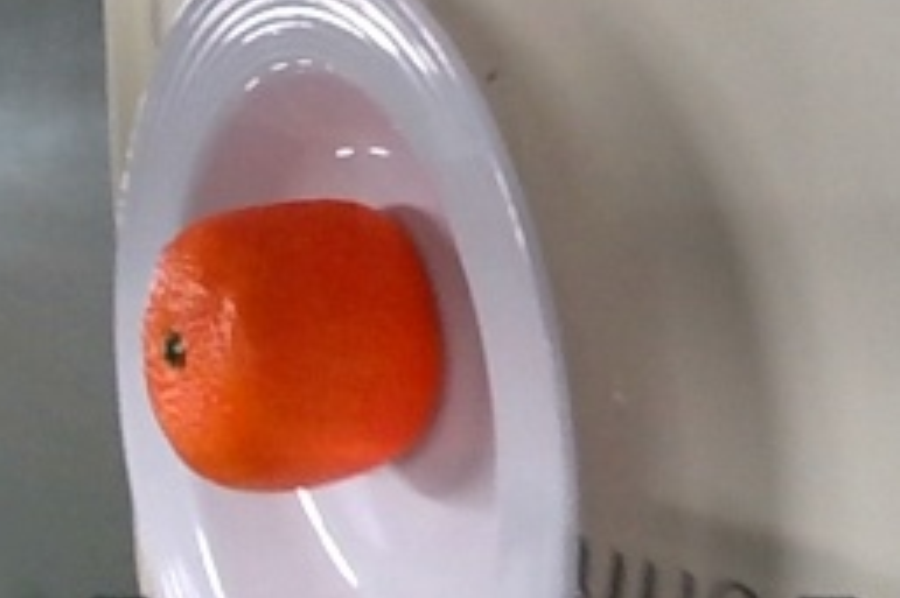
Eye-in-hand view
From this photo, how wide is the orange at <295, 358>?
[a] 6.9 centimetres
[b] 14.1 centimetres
[a] 6.9 centimetres
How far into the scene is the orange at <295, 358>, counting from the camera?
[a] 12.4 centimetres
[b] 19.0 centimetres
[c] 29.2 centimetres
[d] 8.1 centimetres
[c] 29.2 centimetres
